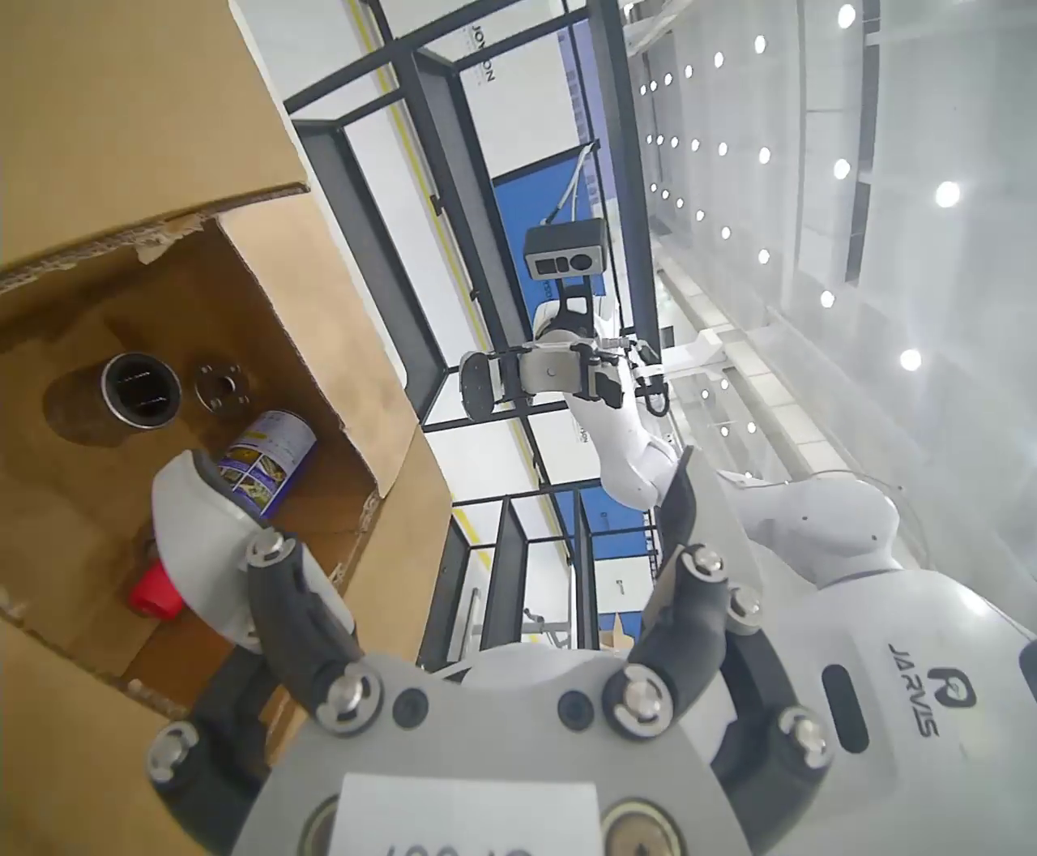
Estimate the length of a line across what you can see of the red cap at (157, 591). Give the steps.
True size ≈ 3.4 cm
Endpoints: (139, 579), (183, 608)
Size in pixels = √((183 - 139)² + (608 - 579)²) = 53 px
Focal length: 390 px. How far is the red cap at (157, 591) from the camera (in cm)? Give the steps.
Depth = focal length × true size / size in pixels = 390 × 3.4 / 53 = 25.0 cm
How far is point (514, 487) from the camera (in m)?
3.50
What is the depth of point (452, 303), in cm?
292.7
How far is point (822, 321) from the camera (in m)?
4.69
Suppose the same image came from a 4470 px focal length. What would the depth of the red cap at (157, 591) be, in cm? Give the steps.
Depth = focal length × true size / size in pixels = 4470 × 3.4 / 53 = 286.8 cm
